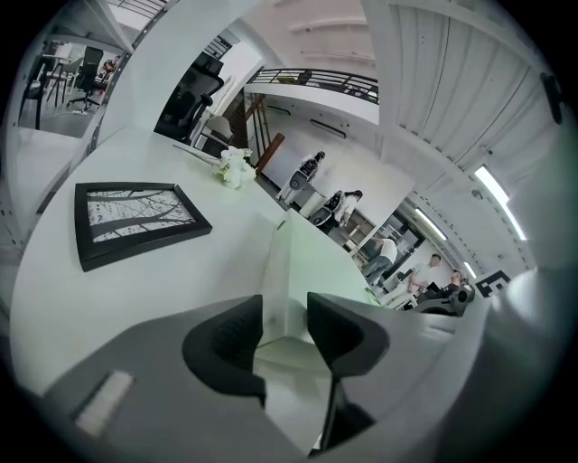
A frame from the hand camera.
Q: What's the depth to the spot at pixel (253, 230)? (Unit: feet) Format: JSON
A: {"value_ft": 0.9}
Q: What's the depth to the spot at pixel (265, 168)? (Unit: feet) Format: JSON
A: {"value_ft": 14.4}
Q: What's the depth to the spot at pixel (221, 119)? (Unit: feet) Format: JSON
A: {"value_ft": 5.7}
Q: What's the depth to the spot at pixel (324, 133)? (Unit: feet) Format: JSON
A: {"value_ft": 11.1}
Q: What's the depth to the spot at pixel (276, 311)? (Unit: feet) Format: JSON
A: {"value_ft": 0.3}
